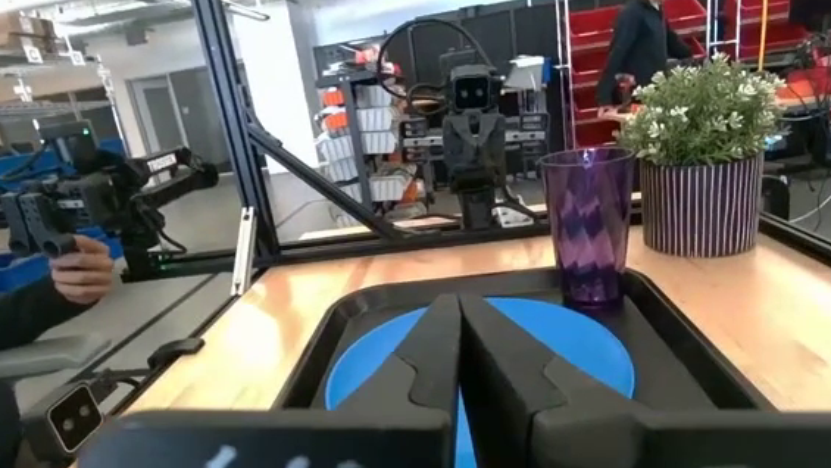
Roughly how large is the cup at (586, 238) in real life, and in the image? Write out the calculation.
Real size ≈ 16.4 cm
Edges: (586, 149), (586, 308)
Size in the image = 308 - 149 = 159 px
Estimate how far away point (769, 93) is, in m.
0.508
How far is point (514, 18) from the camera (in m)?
4.150
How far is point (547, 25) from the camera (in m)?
4.046
